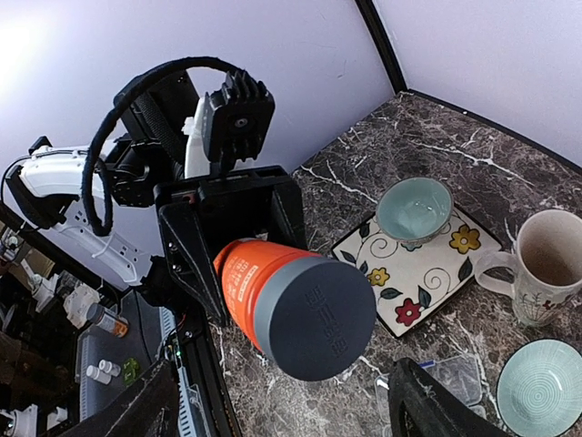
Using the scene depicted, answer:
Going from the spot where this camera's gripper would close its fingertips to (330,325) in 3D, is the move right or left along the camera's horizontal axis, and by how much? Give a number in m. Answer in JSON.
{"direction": "right", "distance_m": 0.018}

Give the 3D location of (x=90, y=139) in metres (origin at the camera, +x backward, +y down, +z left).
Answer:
(-0.587, -0.176, 0.426)

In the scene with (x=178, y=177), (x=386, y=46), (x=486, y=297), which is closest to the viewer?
(x=178, y=177)

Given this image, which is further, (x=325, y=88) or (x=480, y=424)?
(x=325, y=88)

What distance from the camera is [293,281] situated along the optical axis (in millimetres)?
108

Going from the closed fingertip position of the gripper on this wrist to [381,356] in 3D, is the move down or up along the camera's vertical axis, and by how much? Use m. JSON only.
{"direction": "down", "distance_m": 0.138}

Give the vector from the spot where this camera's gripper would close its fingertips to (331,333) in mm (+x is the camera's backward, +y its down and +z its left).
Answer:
(-22, -7, -19)

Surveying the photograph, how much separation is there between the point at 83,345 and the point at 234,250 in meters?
0.92

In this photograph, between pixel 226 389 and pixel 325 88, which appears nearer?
pixel 226 389

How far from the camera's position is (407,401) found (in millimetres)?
77

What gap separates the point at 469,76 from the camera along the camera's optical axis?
20.63 inches

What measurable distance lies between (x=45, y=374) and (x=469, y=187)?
334.9 centimetres

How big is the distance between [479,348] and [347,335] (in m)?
0.33

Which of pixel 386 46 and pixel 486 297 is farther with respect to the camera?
pixel 386 46

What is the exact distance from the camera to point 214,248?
22.1cm

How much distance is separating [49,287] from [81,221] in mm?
1021

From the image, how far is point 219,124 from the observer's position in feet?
0.52

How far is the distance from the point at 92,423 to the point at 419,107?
784 millimetres

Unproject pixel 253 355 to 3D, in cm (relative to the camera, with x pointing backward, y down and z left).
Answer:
(-49.6, 23.2, 5.0)

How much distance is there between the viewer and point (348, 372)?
1.308 feet

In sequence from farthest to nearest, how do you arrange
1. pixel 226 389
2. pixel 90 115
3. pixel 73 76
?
pixel 90 115 > pixel 73 76 > pixel 226 389

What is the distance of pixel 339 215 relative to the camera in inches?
23.44

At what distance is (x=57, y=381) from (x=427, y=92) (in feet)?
11.14

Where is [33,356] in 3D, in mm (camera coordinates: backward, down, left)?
(-2094, 1296, 2356)

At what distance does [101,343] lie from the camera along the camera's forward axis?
2.412 ft

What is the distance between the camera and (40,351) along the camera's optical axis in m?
2.20

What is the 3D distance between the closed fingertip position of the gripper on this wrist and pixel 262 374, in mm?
422
